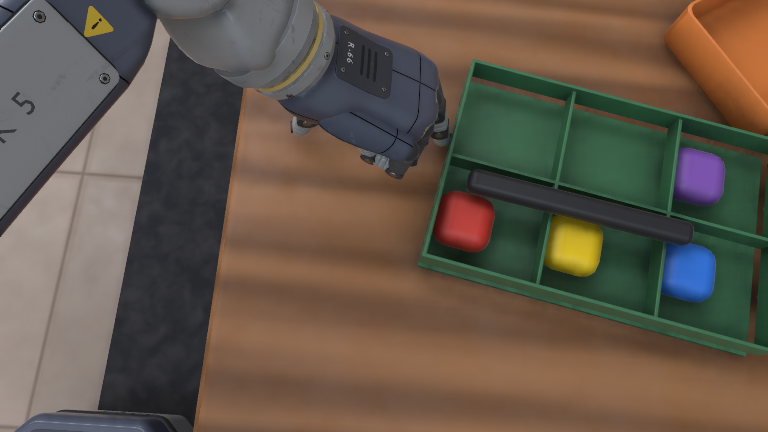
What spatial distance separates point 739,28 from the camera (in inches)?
20.74

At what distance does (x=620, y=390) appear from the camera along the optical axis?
0.431m

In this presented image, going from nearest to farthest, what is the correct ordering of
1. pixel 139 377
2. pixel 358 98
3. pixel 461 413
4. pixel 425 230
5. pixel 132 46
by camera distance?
pixel 132 46 < pixel 358 98 < pixel 461 413 < pixel 425 230 < pixel 139 377

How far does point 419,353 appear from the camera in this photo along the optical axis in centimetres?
43.2

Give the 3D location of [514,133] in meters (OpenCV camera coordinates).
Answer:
(0.110, -0.069, 0.484)

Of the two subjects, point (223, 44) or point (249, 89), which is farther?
point (249, 89)

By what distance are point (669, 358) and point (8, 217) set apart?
0.437 m

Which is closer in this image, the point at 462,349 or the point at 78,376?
the point at 462,349

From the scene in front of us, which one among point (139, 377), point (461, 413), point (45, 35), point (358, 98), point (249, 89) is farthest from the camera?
point (139, 377)

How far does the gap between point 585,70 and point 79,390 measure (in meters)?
1.275

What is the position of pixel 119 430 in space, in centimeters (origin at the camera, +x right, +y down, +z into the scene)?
(-47.5, 38.5, 103.3)

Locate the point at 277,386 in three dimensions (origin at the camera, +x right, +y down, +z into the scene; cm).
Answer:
(-7.8, 12.5, 42.0)

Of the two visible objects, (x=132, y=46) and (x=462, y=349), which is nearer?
(x=132, y=46)

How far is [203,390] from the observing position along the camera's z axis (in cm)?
41.8

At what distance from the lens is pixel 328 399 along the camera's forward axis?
41.9 centimetres

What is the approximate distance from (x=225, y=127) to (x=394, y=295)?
115.2 centimetres

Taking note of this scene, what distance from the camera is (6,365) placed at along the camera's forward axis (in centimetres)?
130.0

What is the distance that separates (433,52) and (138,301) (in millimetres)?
1091

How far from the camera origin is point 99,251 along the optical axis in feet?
4.546

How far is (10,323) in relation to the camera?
1327mm

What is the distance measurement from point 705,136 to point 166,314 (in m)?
1.191

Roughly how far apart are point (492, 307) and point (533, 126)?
158 millimetres

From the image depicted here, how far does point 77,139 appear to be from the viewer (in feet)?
0.725
